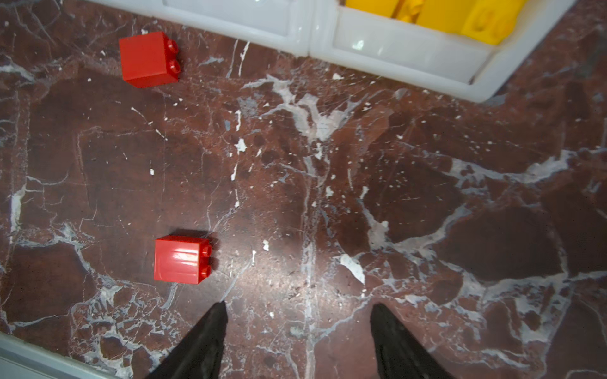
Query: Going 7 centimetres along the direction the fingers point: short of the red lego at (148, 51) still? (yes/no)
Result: yes
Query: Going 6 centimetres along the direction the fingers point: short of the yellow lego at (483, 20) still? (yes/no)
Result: yes
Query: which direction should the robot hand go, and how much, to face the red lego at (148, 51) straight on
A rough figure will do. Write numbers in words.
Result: left: twelve centimetres, up: ten centimetres
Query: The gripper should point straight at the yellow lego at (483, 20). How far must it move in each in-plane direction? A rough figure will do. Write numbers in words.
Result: right: ten centimetres, up: eleven centimetres
